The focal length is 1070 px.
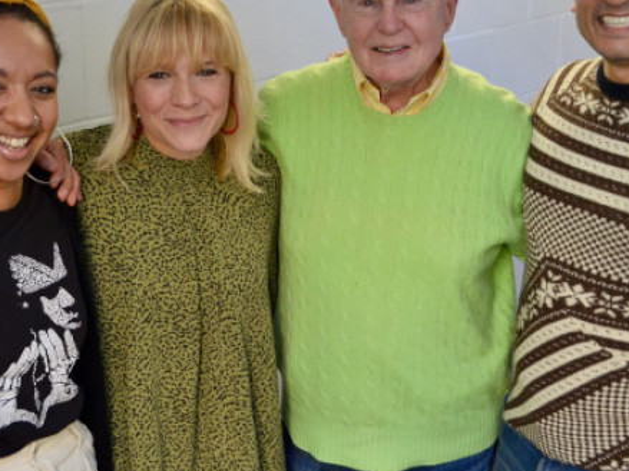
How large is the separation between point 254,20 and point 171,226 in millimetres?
961

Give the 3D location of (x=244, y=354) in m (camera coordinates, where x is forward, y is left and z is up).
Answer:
(1.82, 0.12, -0.20)

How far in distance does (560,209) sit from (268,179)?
0.50 metres

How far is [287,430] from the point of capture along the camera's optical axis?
2.04m

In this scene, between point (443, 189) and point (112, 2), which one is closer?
point (443, 189)

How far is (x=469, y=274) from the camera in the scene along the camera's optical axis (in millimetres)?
1879

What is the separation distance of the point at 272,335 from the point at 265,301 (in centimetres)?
8

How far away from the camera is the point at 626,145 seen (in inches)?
69.8

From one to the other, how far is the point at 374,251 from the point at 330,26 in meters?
1.12

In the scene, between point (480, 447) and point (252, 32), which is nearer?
point (480, 447)

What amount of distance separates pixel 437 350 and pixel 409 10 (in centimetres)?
59

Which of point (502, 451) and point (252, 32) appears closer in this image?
point (502, 451)

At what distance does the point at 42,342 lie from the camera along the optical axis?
62.6 inches

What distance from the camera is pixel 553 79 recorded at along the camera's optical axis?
2017 millimetres

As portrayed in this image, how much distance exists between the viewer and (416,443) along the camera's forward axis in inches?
75.6

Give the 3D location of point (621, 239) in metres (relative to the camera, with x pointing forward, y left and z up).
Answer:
(1.77, -0.49, -0.01)

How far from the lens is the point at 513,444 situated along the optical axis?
2.00 meters

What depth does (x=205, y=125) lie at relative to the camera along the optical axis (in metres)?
1.72

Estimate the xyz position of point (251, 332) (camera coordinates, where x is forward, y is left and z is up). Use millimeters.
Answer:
(1834, 108, -166)

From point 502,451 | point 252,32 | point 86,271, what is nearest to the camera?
point 86,271

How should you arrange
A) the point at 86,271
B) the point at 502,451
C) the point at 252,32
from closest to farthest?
the point at 86,271, the point at 502,451, the point at 252,32

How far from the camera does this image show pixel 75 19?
2124 millimetres

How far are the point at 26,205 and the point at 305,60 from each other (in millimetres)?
1268
